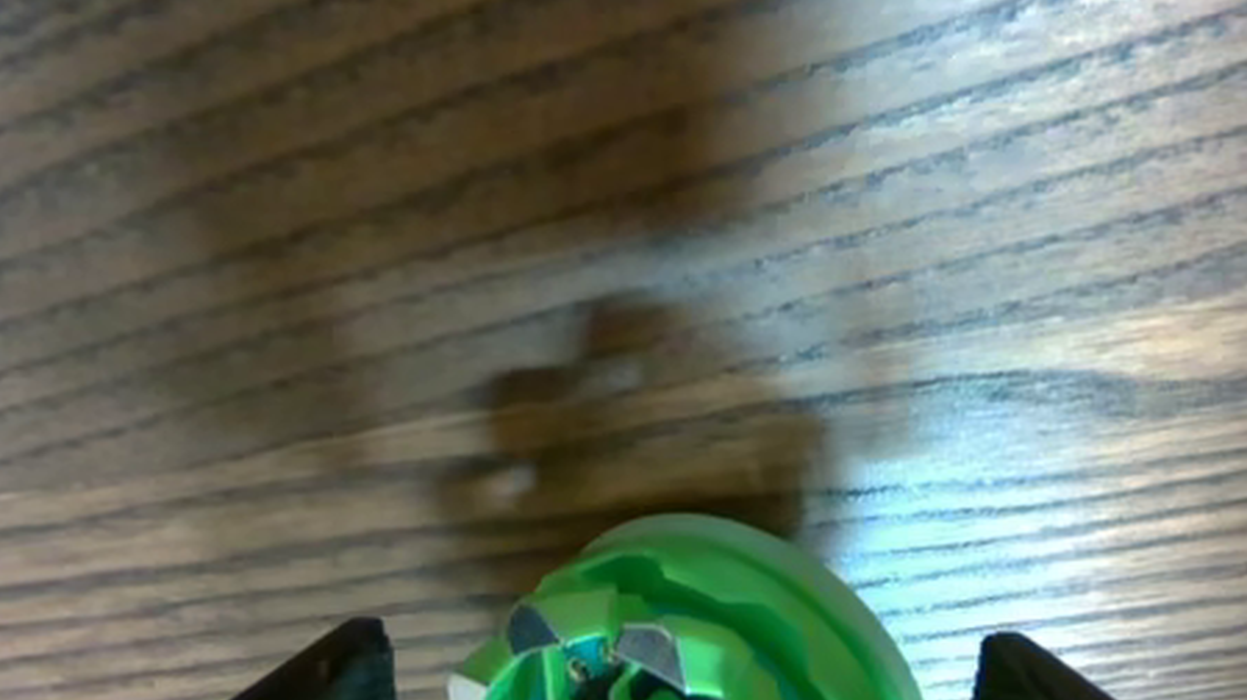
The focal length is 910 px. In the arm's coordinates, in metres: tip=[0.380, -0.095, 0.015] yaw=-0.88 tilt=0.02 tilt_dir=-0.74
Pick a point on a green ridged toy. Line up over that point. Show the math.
Green ridged toy: at (690, 693)
Spot straight below the gripper: (682, 664)
Gap right in the image ~ 0.001 m
Gap up in the image ~ 0.002 m
Image right, in the arm's axes = (cos(yaw), sin(yaw)) = (cos(-0.88), sin(-0.88)) = (0.637, -0.771)
Image up, in the arm's axes = (-sin(yaw), cos(yaw)) = (0.771, 0.637)
Move = gap right * image right + gap up * image up = 0.001 * (0.637, -0.771) + 0.002 * (0.771, 0.637) = (0.002, 0.001) m
Target = tip + move = (0.380, -0.095) + (0.002, 0.001) = (0.382, -0.094) m
Distance to move = sqrt(0.002**2 + 0.001**2) = 0.002 m
Already lined up (within 0.02 m)? 0.002 < 0.02, so yes
